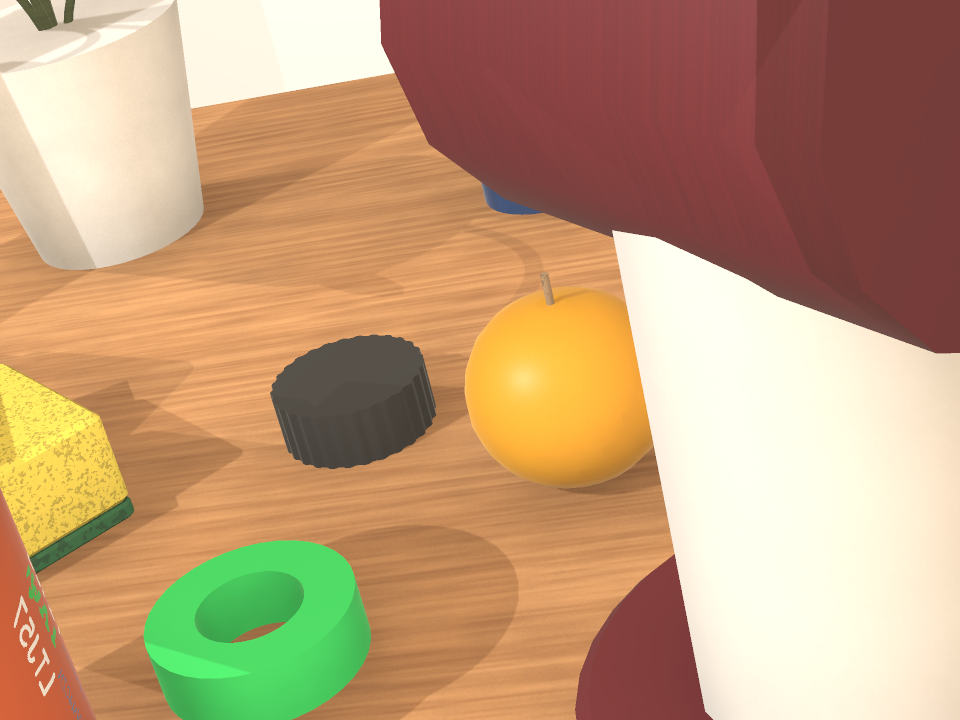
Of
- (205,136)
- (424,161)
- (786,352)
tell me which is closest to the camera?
(786,352)

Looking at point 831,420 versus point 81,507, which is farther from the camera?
point 81,507

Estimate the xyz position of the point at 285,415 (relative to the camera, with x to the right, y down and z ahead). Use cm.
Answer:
(-6.5, 1.9, 59.0)

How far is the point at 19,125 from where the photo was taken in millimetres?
732

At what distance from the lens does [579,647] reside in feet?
1.578

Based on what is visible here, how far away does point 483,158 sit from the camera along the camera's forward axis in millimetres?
342

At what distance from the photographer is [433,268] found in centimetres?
70.5

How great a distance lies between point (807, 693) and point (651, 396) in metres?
0.069

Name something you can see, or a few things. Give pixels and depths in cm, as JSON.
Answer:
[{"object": "cap", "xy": [354, 401], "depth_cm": 58.3}]

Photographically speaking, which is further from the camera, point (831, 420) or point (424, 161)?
point (424, 161)

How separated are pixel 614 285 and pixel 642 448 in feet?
0.465

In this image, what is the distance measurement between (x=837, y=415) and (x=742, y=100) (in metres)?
0.079

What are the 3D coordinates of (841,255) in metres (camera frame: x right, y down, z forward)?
(0.055, -0.016, 0.267)

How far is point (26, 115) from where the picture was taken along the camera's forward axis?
2.388 ft

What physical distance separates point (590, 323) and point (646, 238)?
0.644 feet

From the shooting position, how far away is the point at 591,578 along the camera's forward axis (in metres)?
0.507

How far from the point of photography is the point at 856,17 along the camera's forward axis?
0.251 metres

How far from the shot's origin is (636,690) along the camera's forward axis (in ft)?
1.338
